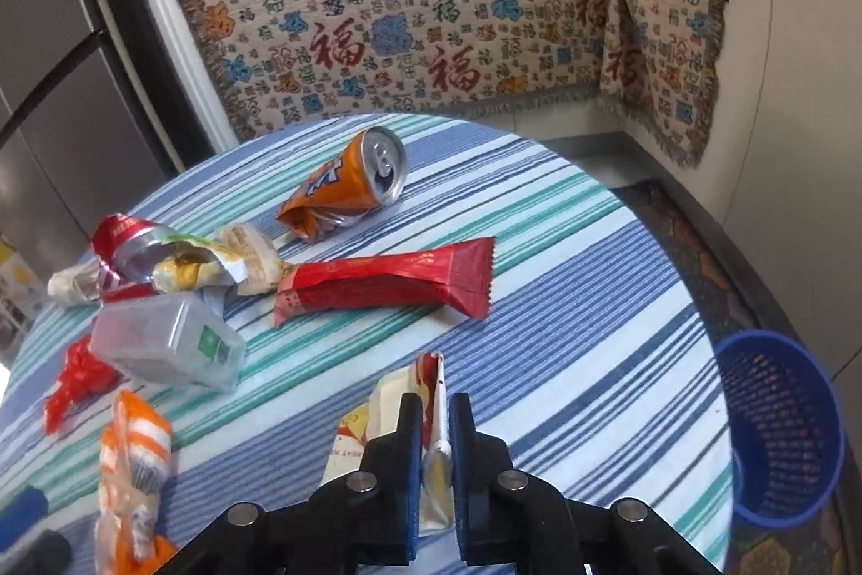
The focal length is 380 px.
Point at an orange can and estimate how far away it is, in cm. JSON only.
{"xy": [347, 181], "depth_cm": 21.7}
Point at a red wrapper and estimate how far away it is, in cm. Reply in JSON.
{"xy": [384, 281], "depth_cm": 18.3}
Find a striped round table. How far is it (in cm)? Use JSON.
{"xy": [591, 268], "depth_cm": 19.8}
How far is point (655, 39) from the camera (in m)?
0.545
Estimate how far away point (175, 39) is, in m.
0.532
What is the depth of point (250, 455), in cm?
16.0
